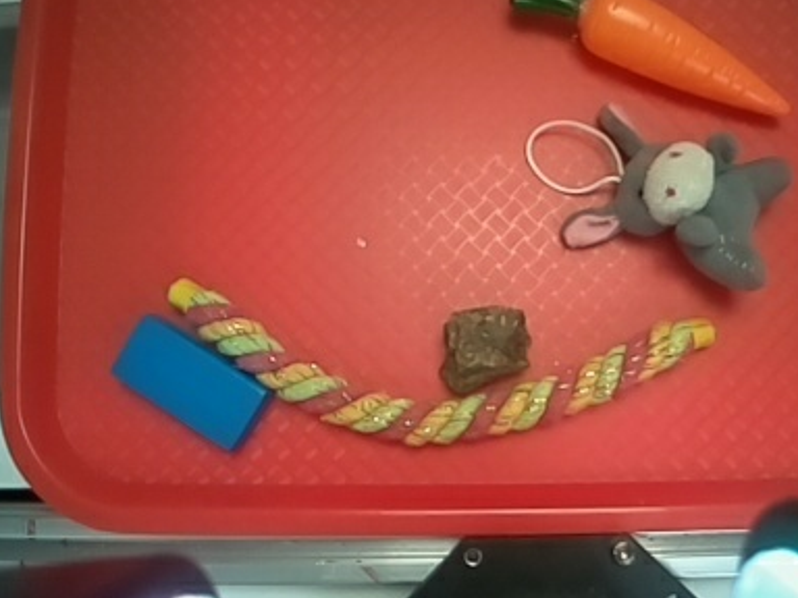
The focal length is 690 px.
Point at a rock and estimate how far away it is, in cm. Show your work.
Location: (485, 351)
Endpoints: (445, 350), (528, 350)
Size in pixels = 528 - 445 = 83 px
True size ≈ 3.3 cm
Depth = focal length × true size / size in pixels = 690 × 3.3 / 83 = 27.4 cm
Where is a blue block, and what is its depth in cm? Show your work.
Location: (192, 385)
Endpoints: (128, 342), (255, 424)
Size in pixels = √((255 - 128)² + (424 - 342)²) = 151 px
True size ≈ 6.3 cm
Depth = focal length × true size / size in pixels = 690 × 6.3 / 151 = 28.8 cm
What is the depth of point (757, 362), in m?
0.292
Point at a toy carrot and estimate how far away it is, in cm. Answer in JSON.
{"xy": [661, 40], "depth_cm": 27.4}
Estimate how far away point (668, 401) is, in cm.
29.0
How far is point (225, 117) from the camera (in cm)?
29.0
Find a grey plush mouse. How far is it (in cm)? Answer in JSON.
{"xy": [695, 200], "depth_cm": 25.8}
